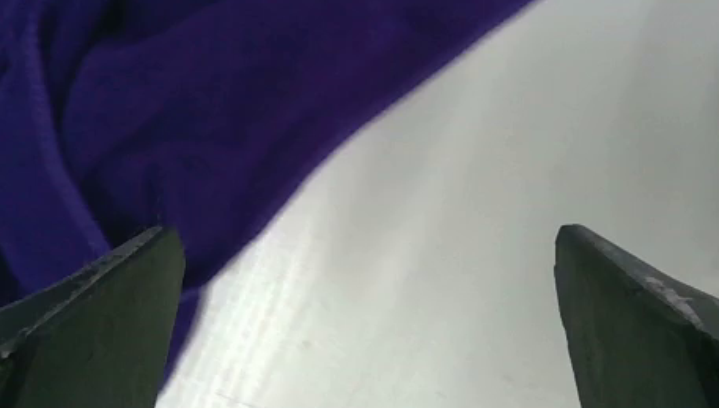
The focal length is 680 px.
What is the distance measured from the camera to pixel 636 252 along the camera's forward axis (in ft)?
0.967

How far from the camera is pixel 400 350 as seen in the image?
0.993 ft

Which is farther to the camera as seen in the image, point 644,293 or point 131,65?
point 131,65

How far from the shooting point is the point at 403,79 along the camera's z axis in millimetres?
292

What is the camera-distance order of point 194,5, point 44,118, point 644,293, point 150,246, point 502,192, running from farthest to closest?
point 502,192 → point 194,5 → point 44,118 → point 150,246 → point 644,293

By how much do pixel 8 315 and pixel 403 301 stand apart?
0.712 feet

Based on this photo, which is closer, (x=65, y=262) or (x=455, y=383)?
(x=65, y=262)

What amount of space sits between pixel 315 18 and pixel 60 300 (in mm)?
195

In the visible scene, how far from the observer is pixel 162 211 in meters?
0.270

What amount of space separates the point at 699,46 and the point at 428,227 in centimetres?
14.2

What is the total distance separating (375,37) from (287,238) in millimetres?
96

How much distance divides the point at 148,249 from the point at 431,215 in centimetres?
18.5

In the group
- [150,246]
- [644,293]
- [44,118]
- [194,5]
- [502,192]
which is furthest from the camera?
[502,192]

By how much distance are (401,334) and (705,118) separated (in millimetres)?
163

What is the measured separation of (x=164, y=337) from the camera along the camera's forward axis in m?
0.141

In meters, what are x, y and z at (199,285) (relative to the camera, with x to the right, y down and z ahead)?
(-0.068, 0.034, 0.294)

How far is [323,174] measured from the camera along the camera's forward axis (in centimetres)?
30.1

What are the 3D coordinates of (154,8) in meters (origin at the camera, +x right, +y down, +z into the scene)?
(-0.081, -0.077, 0.265)

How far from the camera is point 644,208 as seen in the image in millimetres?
293

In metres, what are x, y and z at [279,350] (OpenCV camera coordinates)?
(-0.035, 0.064, 0.306)

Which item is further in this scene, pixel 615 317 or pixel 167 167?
pixel 167 167

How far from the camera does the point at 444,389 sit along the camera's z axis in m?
0.303

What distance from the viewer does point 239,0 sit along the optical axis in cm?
26.5
